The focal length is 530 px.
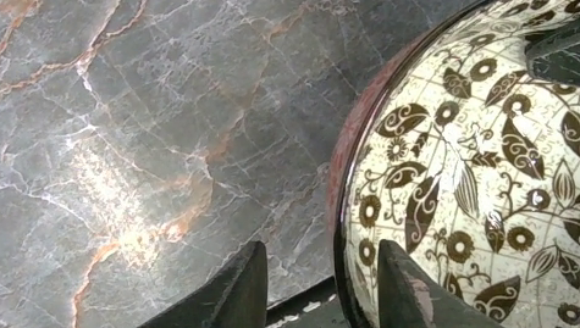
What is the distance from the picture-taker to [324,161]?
0.198 m

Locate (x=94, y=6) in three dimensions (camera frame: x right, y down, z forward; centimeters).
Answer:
(-6.6, -5.3, 18.5)

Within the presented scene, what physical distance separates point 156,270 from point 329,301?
0.066 metres

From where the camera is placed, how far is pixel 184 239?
0.195 meters

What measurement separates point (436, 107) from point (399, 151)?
1.8 centimetres

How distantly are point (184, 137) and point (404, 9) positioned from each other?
0.307 feet

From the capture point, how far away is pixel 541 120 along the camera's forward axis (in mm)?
173

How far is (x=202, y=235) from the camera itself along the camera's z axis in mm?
195

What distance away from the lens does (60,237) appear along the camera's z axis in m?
0.190

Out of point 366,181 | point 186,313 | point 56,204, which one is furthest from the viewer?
point 56,204

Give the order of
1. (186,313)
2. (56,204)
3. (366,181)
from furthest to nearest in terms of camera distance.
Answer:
(56,204)
(366,181)
(186,313)

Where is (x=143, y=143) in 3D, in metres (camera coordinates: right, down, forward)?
(-0.051, -0.007, 0.191)

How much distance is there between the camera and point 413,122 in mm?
169

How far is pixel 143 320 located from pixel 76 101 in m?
0.082

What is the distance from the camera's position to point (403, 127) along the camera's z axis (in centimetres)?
16.8

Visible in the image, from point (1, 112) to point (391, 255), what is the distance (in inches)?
5.54

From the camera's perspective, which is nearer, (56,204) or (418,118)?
(418,118)

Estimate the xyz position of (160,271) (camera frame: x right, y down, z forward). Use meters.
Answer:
(-0.047, 0.039, 0.195)

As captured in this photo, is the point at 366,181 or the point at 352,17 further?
the point at 352,17

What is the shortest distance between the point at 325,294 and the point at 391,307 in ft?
0.338

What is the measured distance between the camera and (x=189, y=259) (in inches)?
7.70

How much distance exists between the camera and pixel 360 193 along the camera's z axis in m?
0.163

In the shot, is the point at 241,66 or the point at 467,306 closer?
the point at 467,306
